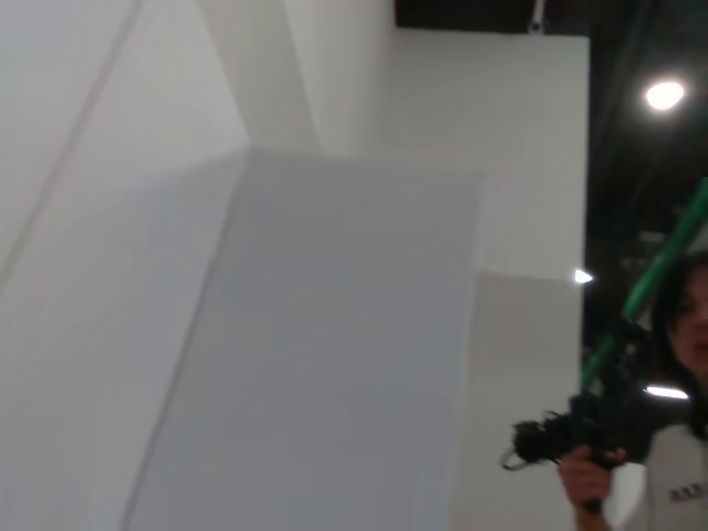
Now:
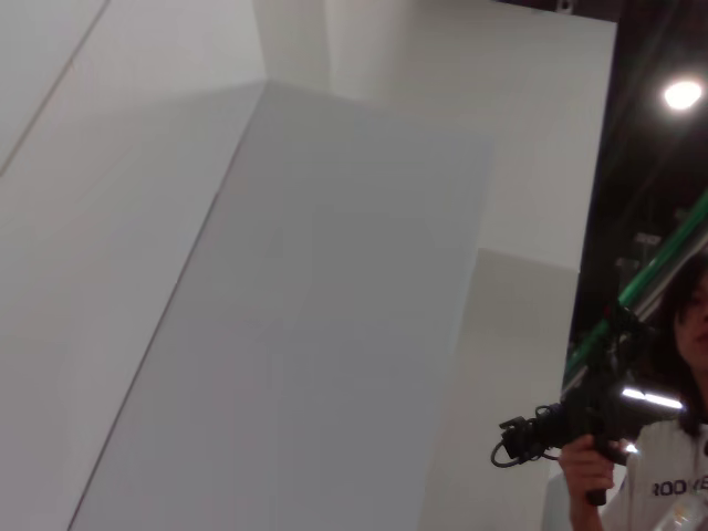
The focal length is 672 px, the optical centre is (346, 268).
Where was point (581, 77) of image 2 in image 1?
[560, 93]
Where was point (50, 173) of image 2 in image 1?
[46, 273]
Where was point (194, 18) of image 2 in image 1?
[171, 101]
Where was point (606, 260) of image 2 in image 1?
[612, 263]
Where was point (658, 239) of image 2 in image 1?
[662, 236]
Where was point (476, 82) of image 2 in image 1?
[458, 109]
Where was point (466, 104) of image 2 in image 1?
[450, 132]
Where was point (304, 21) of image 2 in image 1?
[281, 80]
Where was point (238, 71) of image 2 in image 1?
[220, 141]
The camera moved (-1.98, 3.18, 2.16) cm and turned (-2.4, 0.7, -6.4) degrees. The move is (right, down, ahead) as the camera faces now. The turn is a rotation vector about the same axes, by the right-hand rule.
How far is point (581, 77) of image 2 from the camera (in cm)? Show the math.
Match in image 1: (560, 93)
Lens distortion: small
With the camera's turn undone = (560, 93) rotated by (2.4, -0.7, 6.4) degrees = (573, 88)
Parallax in y = 88 − 77 = 11 px
Pixels from centre = 88 − 268 = -180 px
Depth = (focal length × move down − pixels from centre × move ahead) ÷ parallax = (672 × 3.18 − (-180) × 2.16) ÷ 11 = (2136.96 − (-388.8)) ÷ 11 = 2525.76 ÷ 11 = 229.6 cm
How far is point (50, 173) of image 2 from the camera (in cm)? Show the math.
Match in image 1: (46, 273)
Lens distortion: small
With the camera's turn undone = (46, 273) rotated by (2.4, -0.7, 6.4) degrees = (39, 211)
Parallax in y = 211 − 173 = 38 px
Pixels from centre = 211 − 268 = -57 px
Depth = (focal length × move down − pixels from centre × move ahead) ÷ parallax = (672 × 3.18 − (-57) × 2.16) ÷ 38 = (2136.96 − (-123.12)) ÷ 38 = 2260.08 ÷ 38 = 59.5 cm
